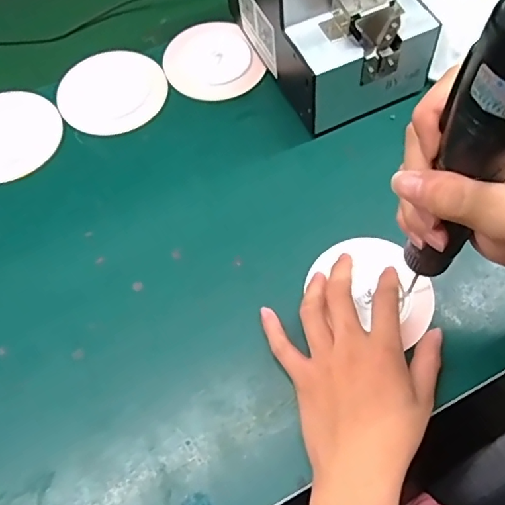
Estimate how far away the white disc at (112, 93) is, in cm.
50.1
